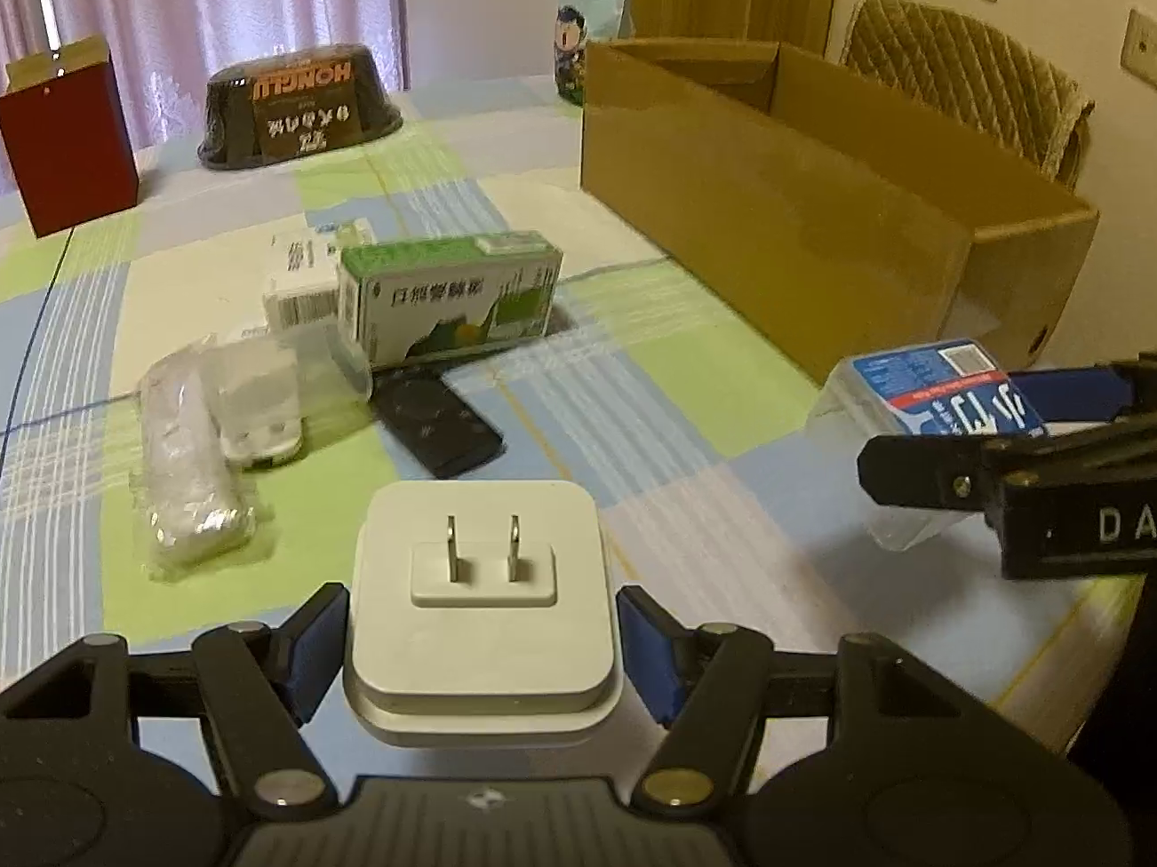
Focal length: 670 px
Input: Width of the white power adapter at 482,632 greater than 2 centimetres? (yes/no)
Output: yes
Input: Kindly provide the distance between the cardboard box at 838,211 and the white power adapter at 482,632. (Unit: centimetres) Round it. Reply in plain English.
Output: roughly 28 centimetres
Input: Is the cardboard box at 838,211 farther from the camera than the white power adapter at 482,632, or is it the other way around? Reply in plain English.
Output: Probably the cardboard box.
